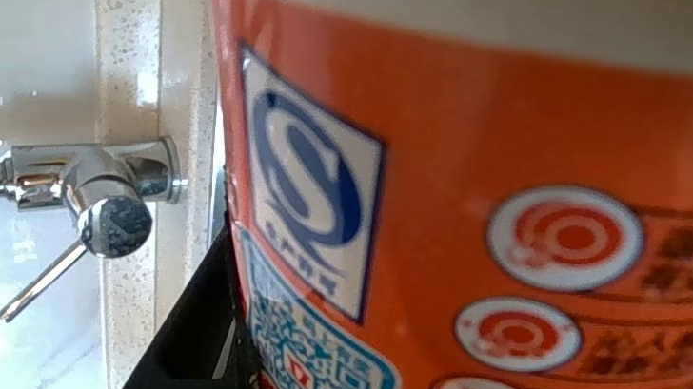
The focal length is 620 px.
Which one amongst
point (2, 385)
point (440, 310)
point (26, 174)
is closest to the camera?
point (440, 310)

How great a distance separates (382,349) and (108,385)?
0.612 metres

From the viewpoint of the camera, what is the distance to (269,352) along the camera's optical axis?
68 mm

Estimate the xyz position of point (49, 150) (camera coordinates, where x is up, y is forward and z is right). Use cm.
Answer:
(3.0, 42.8, -20.3)

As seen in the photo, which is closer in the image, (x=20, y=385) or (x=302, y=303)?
(x=302, y=303)

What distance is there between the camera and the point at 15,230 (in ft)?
1.622

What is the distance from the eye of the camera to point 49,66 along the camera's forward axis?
449mm

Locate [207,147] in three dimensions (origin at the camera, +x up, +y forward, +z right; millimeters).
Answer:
(32, 437, -96)

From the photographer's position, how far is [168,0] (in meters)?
0.464

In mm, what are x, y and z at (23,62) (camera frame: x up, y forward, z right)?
(93, 442, -227)

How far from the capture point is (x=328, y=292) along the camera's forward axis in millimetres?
56

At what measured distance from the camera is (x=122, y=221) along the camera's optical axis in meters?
0.389

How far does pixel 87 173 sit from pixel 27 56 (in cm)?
10.0

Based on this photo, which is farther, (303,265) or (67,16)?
(67,16)

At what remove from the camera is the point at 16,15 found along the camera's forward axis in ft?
1.403

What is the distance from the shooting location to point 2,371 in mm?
539

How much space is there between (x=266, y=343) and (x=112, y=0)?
17.46 inches

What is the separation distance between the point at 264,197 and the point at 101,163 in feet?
1.315

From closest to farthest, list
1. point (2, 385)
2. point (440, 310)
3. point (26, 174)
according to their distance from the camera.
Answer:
point (440, 310) → point (26, 174) → point (2, 385)

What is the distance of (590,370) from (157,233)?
1.740 feet

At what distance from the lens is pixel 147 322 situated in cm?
58.1

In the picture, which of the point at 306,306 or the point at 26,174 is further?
the point at 26,174
